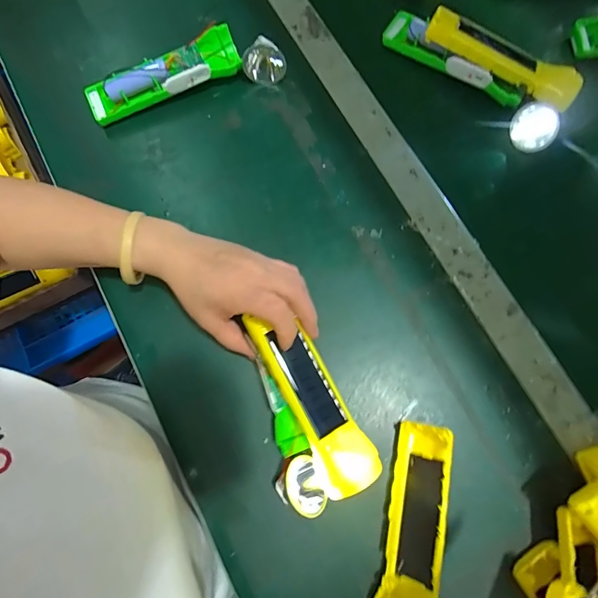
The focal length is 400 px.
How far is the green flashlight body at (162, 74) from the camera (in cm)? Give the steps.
Edge pixels: (88, 104), (235, 45)
True span ≈ 16.6 cm
Span in pixels = sqrt((235 - 88)^2 + (104 - 45)^2) = 158 px
Depth = focal length * true span / span in pixels = 400 * 16.6 / 158 = 42.0 cm
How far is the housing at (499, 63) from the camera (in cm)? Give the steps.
Edge pixels: (429, 21), (577, 95)
True span ≈ 17.0 cm
Span in pixels = sqrt((577 - 429)^2 + (95 - 21)^2) = 165 px
Depth = focal length * true span / span in pixels = 400 * 17.0 / 165 = 41.2 cm
